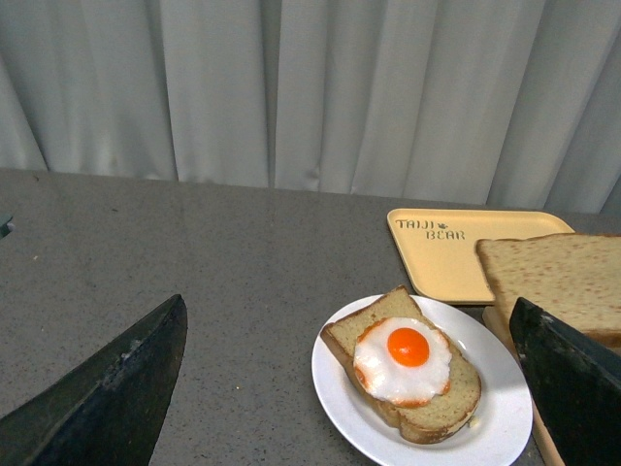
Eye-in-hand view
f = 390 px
In the wrist view, the vertical jog that puts the tool tip in line with the fried egg is 0.19 m down.
In the end effector's own frame, reaching the white plate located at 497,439 takes a move of 0.15 m right, 0.24 m down and 0.11 m forward.
The left/right displacement of the fried egg relative to the tool tip is 0.07 m right.
The distance separating the bread located at 432,422 from the fingertips is 0.27 m.
Depth-wise, along the approach, the fried egg lies in front of the fingers by 0.16 m.
